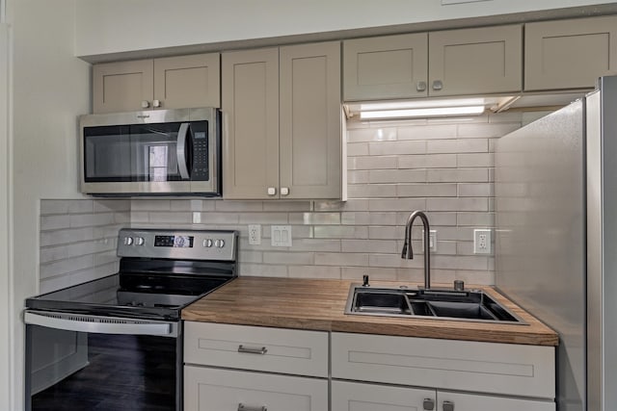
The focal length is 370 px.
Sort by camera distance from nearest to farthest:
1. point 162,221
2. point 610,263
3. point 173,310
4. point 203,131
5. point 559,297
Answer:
point 610,263, point 559,297, point 173,310, point 203,131, point 162,221

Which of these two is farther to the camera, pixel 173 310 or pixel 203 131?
pixel 203 131

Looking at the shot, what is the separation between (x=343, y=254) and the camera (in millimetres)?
2010

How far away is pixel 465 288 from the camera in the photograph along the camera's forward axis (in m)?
1.83

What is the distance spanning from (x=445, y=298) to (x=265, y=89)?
1313mm

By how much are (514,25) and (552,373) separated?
4.43 ft

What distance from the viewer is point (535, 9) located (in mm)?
1451

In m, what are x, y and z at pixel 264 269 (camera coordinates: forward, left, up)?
(2.11, 0.25, -0.37)

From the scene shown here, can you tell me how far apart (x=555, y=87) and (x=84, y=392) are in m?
2.32

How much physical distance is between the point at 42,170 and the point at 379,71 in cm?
160

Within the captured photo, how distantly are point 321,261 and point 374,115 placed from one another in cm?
83

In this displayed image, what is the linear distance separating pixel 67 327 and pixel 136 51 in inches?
52.1

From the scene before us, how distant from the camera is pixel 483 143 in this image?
1860mm

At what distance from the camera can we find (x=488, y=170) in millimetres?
1863

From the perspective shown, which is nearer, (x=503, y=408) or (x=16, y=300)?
(x=503, y=408)

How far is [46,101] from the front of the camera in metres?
1.71

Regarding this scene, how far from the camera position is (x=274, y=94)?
1.76 metres

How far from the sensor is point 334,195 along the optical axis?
5.62 ft

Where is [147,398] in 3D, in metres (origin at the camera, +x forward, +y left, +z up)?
(1.47, 0.64, -0.77)

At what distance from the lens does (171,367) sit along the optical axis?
146 cm

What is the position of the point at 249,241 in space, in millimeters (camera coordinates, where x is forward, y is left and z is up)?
(2123, 343, -206)

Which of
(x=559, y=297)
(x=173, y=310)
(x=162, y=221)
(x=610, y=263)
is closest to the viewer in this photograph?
(x=610, y=263)

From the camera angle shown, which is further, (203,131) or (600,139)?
(203,131)
